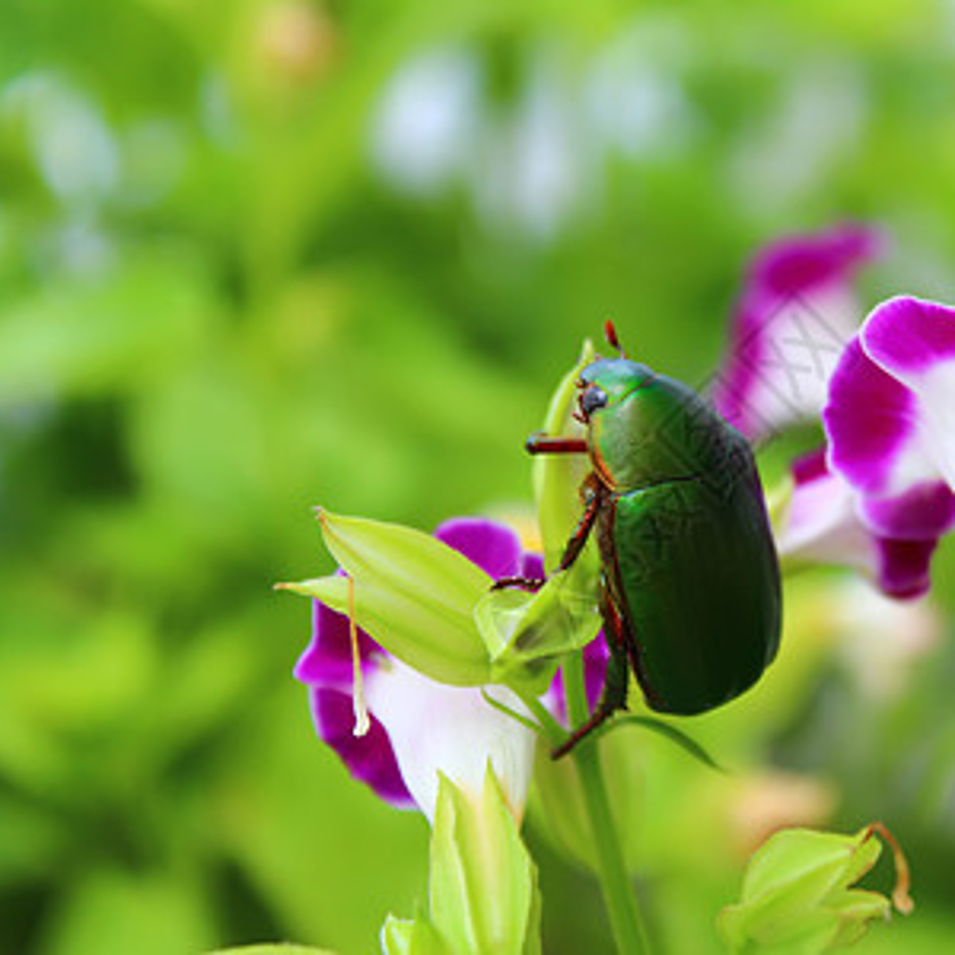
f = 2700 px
**Question:** What's the depth of the green beetle in this frame? A rough figure will do. Tell me briefly.
**Answer:** Somewhere near 0.17 m.

**Question:** I'm wondering whether the green beetle is less wide than 0.03 m. (Y/N)
**Answer:** Y

